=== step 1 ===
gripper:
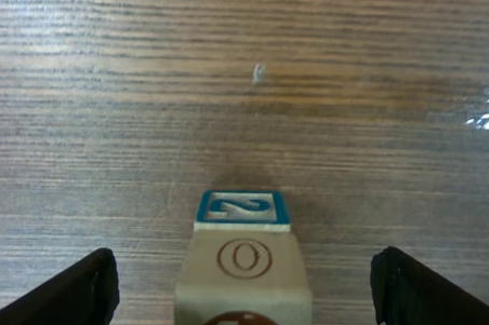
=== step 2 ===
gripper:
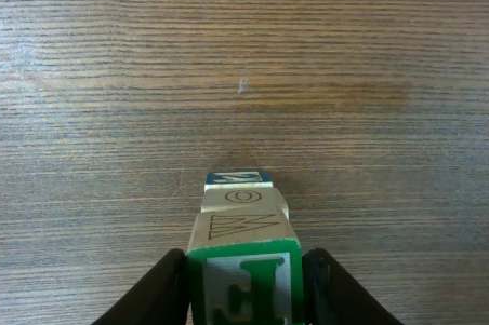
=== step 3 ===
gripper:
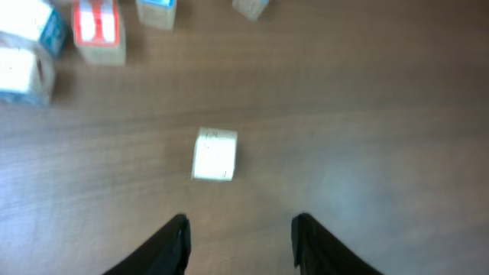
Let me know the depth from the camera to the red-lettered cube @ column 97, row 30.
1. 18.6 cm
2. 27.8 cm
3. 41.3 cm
1. 18.6 cm
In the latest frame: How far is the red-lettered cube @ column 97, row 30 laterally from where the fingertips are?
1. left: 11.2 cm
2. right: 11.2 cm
1. left: 11.2 cm
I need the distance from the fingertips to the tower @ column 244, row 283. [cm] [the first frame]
1.8 cm
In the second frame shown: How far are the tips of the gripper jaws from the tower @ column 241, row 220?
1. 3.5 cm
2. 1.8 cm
2. 1.8 cm
